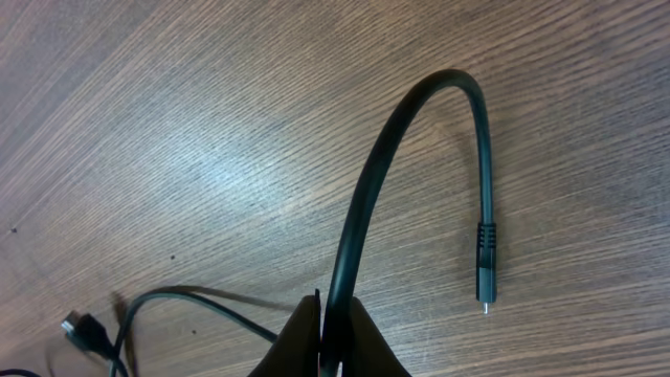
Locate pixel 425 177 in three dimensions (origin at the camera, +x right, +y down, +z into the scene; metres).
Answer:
(0.049, -0.005, 0.177)

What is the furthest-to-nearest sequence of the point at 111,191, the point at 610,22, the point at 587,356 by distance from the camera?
the point at 111,191, the point at 587,356, the point at 610,22

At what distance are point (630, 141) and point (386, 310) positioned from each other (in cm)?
14.6

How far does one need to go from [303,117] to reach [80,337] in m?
0.271

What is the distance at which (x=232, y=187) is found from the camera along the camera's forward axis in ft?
0.714

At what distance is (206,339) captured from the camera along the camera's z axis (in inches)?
10.18

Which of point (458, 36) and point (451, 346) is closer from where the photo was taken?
point (458, 36)

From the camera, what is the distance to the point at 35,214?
0.959ft

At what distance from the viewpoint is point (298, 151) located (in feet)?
0.645

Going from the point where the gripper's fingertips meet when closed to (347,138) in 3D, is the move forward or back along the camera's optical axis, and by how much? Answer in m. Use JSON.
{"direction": "forward", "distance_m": 0.091}

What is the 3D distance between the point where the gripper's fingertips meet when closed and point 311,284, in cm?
12.4

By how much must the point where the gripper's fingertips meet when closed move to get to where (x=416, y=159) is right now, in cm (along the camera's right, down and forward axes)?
(4.4, -4.9, 8.1)

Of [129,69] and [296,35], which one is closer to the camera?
[296,35]

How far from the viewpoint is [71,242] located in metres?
0.285

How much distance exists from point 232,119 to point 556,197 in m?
0.179

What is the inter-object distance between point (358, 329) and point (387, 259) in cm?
12.6

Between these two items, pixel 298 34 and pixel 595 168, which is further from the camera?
pixel 298 34

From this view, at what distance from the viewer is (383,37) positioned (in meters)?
0.167

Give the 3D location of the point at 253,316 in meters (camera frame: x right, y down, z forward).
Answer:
(-0.055, 0.091, 0.237)

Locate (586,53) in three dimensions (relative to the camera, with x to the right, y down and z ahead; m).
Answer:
(0.108, -0.057, 0.143)

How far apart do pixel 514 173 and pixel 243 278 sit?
0.178 meters

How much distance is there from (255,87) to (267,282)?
0.125 meters

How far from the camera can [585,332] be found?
16.9 centimetres

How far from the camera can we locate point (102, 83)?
0.233 meters

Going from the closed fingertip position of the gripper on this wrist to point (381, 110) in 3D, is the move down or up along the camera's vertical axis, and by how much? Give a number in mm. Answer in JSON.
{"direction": "up", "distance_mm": 75}

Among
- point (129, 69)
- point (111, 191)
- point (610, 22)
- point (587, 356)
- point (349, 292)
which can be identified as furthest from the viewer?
point (111, 191)

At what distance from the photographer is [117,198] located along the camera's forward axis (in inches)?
10.02
